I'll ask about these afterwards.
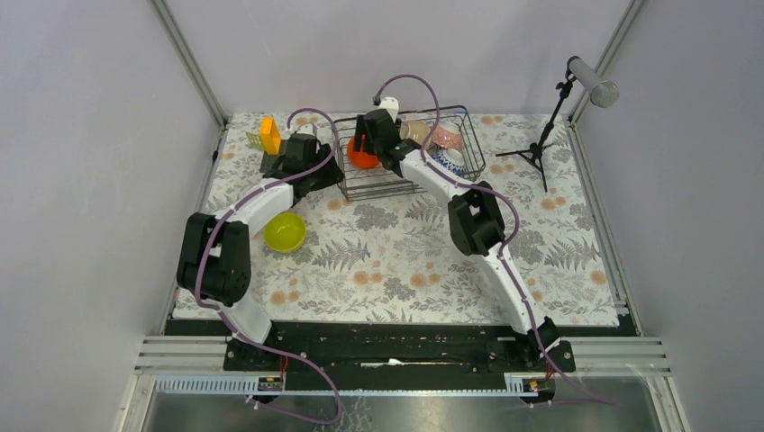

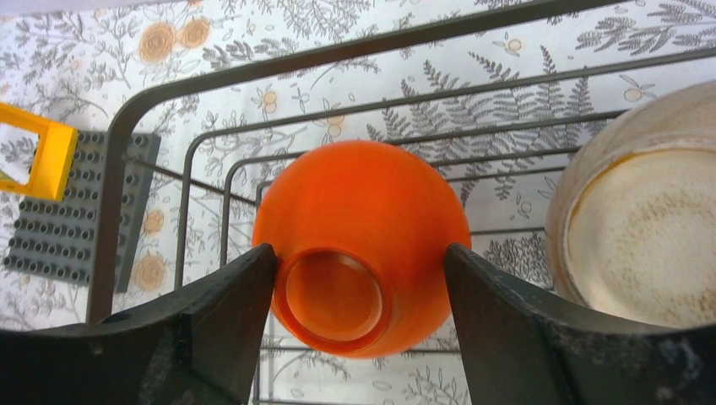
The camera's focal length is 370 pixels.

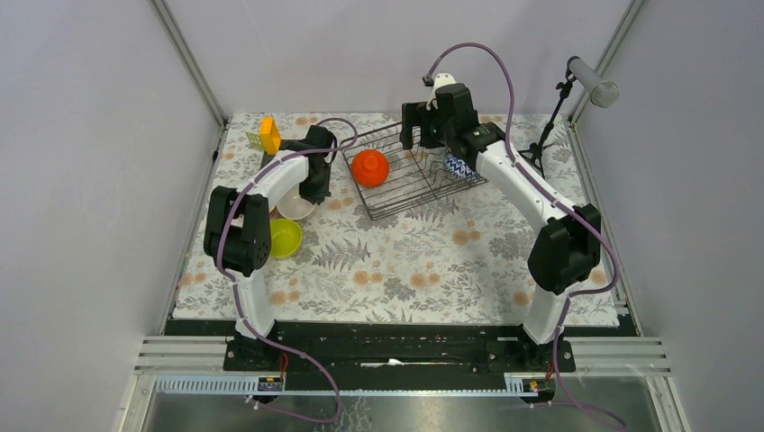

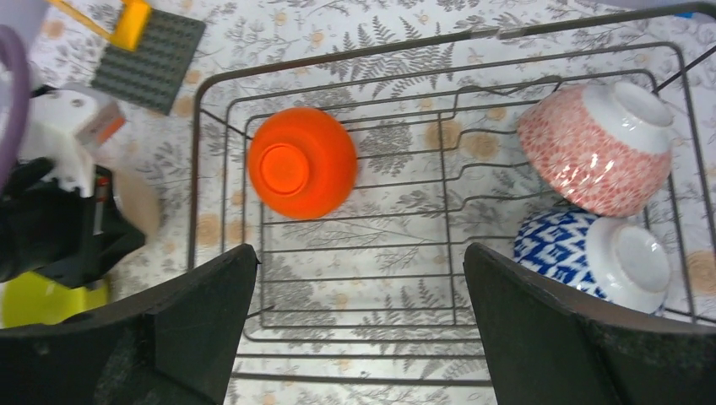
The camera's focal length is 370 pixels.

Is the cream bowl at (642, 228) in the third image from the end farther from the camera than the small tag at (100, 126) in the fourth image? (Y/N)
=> N.
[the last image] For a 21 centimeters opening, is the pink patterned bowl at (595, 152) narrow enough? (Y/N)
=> Y.
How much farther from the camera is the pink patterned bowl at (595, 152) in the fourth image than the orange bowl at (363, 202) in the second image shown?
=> 9.5 centimeters.
